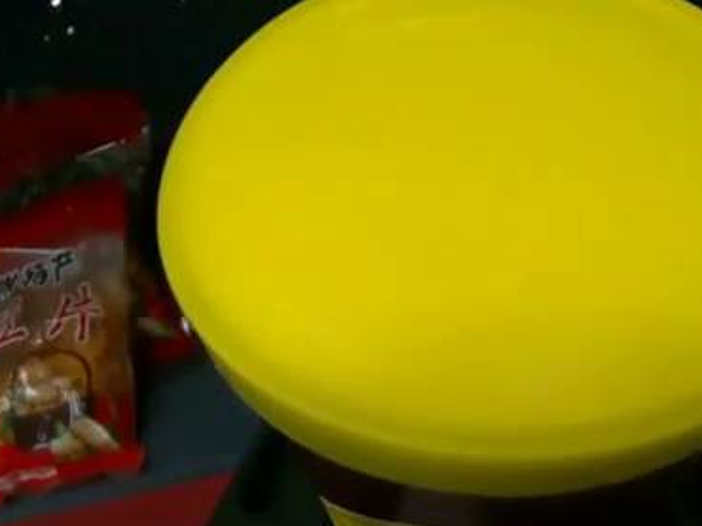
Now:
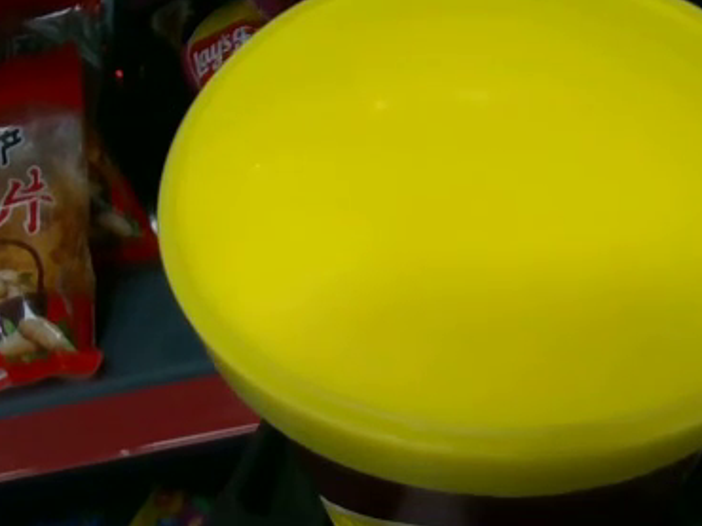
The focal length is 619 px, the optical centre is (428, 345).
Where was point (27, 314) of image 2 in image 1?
[76, 416]
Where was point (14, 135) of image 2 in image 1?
[66, 256]
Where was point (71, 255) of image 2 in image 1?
[114, 360]
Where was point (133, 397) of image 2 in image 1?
[174, 490]
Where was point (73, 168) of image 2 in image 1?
[116, 282]
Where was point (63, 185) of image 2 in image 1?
[108, 297]
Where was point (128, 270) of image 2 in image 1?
[161, 369]
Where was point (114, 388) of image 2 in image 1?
[156, 482]
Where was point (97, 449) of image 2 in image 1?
out of view
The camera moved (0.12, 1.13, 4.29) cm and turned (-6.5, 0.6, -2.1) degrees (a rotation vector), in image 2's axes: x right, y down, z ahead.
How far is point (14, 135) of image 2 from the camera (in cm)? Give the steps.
Same point in image 1: (66, 256)
Lens distortion: too large to triangulate
Estimated depth ≈ 42.2 cm
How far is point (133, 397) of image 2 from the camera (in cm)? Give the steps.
Same point in image 1: (174, 490)
Lens distortion: small
Corrected for the turn = (174, 490) rotated by (6.5, -0.6, 2.1) degrees = (167, 409)
Disparity in x = 167 − 133 = 34 px
Pixels from centre = 167 − 428 = -261 px
Depth = (focal length × move right − pixels from centre × move ahead) ÷ disparity = (619 × 0.12 − (-261) × 4.29) ÷ 34 = (74.28 − (-1119.69)) ÷ 34 = 1193.97 ÷ 34 = 35.1 cm
